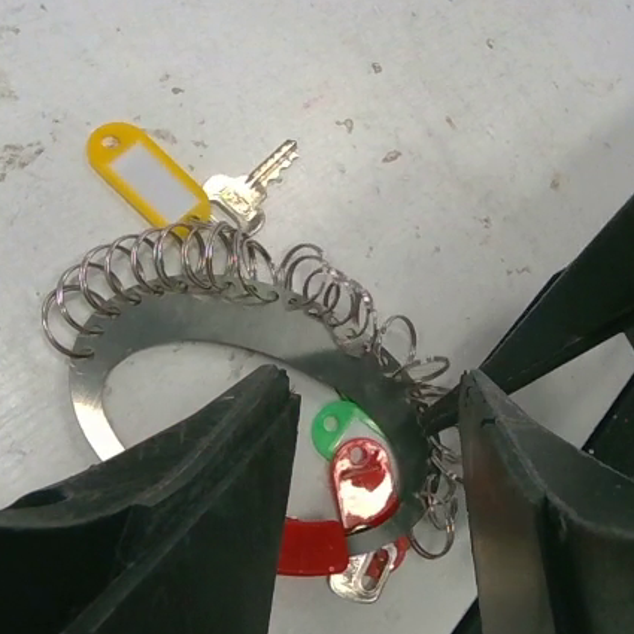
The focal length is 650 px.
Operator: Consider two statements: the silver key seen at column 233, row 190 is to the right of the yellow tag seen at column 136, row 167, and the silver key seen at column 233, row 190 is to the left of the yellow tag seen at column 136, row 167. Which statement holds, the first claim or the second claim?
Robot: the first claim
Operator: In pixel coordinates, is x of the red-tagged key seen at column 360, row 473 minus x of the silver key seen at column 233, row 190 positive or negative?
Robot: positive
